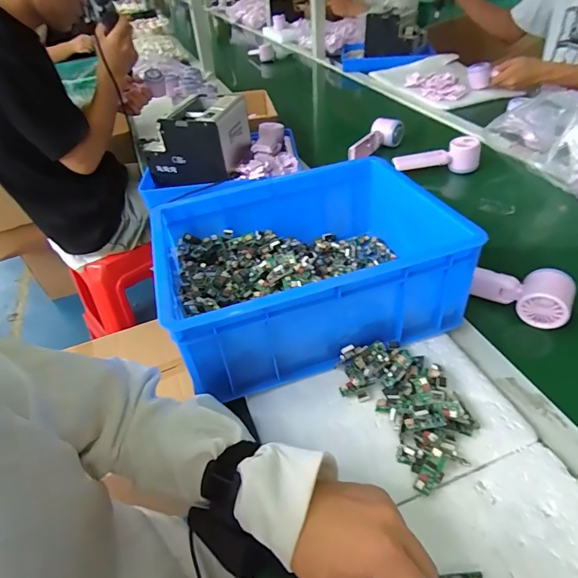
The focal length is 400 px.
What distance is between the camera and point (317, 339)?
1.424ft

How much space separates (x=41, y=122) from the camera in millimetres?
884

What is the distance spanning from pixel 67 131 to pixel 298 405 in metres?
0.842

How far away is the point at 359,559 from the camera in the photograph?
0.268 m

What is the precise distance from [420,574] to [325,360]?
22.2 centimetres

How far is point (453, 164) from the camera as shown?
31.71 inches

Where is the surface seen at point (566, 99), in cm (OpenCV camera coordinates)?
(48.1, -32.8, 69.8)

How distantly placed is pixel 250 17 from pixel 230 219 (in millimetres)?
2075

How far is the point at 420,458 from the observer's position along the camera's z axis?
362 mm

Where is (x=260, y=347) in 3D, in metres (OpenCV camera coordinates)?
(-0.030, 0.061, 0.422)

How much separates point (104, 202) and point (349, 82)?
941 mm

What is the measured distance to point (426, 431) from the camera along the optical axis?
0.379m

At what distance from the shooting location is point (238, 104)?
755 mm

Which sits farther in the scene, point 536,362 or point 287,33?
point 287,33

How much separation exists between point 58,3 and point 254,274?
0.778 metres

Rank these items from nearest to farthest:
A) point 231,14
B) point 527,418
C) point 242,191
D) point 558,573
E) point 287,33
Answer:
point 558,573
point 527,418
point 242,191
point 287,33
point 231,14

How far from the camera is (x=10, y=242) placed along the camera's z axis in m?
1.311

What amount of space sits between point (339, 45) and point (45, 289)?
1466 mm

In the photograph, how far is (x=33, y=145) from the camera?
36.26 inches

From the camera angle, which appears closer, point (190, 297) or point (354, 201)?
point (190, 297)

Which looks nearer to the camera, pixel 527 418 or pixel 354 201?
pixel 527 418

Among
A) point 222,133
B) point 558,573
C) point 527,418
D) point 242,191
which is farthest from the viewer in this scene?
point 222,133

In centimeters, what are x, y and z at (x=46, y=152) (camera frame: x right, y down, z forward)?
(-56.4, -31.9, 93.8)
